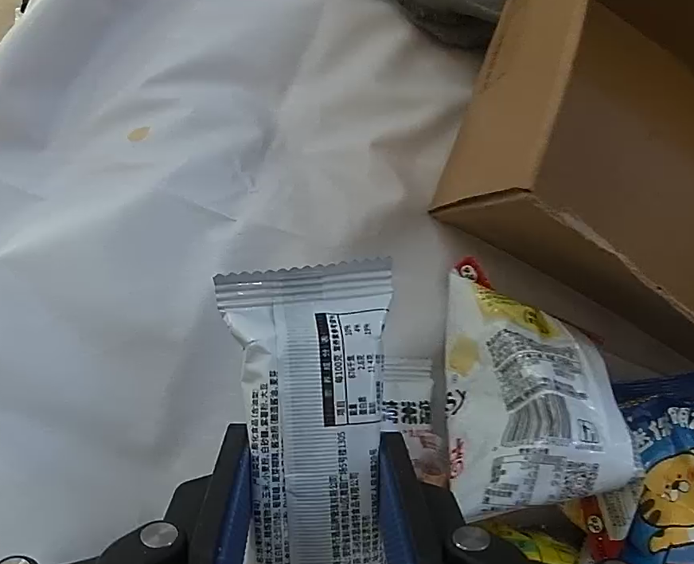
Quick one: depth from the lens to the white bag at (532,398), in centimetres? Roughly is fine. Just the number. 15
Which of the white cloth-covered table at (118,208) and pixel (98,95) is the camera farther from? pixel (98,95)
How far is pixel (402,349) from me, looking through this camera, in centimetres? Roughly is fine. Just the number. 20
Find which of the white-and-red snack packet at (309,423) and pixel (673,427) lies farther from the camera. pixel (673,427)
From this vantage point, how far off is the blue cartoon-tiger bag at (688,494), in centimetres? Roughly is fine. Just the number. 14
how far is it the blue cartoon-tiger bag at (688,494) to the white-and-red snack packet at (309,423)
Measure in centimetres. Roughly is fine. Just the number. 15
